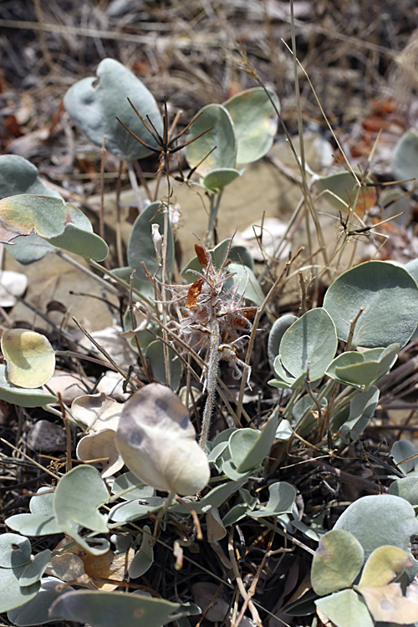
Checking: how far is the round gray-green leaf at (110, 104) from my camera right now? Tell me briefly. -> Roughly 334 millimetres.
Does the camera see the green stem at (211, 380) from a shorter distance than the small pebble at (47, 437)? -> yes
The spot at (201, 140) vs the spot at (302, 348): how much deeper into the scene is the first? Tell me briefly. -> The spot at (201, 140) is farther by 66 millimetres.
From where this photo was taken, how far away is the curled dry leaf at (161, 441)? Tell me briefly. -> The curled dry leaf at (161, 441) sits about 224 millimetres away.
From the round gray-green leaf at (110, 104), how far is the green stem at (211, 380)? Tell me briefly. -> Somewhere around 147 millimetres.
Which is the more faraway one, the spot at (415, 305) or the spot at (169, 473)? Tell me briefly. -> The spot at (415, 305) is further.
